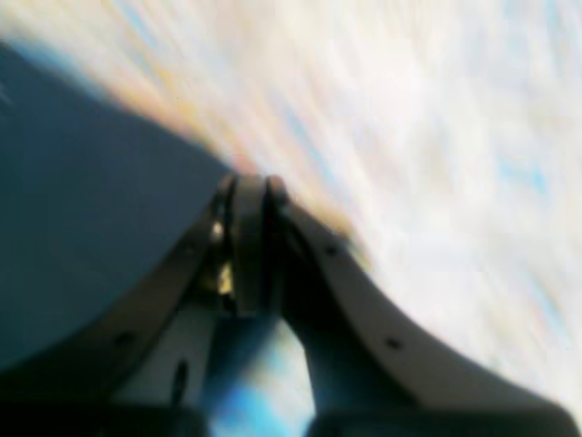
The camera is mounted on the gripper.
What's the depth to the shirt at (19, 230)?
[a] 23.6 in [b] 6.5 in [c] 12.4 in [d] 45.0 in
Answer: [b] 6.5 in
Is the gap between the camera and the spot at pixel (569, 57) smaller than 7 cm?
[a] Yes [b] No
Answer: [b] No
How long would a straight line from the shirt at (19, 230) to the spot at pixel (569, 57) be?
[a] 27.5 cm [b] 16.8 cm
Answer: [a] 27.5 cm
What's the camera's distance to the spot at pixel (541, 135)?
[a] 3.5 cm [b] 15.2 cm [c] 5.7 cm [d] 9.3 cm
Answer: [b] 15.2 cm
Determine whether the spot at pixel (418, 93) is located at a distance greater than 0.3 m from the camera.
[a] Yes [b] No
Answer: [b] No
